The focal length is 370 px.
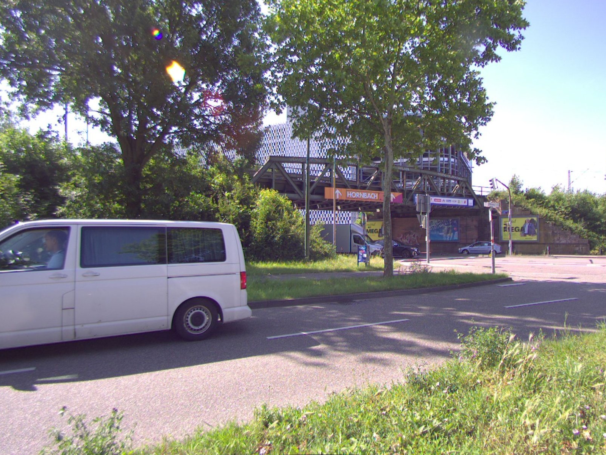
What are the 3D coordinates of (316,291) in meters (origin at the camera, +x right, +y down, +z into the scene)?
(0.38, 1.68, 10.21)

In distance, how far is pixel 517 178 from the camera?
44.7 metres

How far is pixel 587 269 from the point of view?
18716 millimetres

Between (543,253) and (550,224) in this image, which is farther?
(550,224)

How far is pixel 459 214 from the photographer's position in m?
43.8

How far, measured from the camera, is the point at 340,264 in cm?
1963

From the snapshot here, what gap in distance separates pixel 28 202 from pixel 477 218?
136ft

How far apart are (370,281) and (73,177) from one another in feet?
51.0

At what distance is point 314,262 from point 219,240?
1379cm

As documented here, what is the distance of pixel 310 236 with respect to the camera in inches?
922

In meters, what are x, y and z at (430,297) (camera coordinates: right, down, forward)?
(3.45, 1.81, 9.89)

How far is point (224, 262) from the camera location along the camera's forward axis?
20.5ft

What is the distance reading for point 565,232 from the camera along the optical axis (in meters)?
38.5

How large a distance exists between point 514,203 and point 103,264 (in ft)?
146

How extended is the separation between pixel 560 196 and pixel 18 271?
49830 millimetres

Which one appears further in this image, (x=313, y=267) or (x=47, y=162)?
(x=47, y=162)

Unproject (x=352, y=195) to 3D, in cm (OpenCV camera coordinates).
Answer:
(478, -290, 3527)

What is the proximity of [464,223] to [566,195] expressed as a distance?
11.4 metres

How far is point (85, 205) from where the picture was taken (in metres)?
18.5

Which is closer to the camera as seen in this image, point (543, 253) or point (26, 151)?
point (26, 151)

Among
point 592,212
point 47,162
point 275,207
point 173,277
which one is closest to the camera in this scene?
point 173,277

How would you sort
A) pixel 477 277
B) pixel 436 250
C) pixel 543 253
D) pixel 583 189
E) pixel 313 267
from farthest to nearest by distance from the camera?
pixel 583 189, pixel 436 250, pixel 543 253, pixel 313 267, pixel 477 277

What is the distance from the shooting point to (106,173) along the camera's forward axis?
16.7 metres
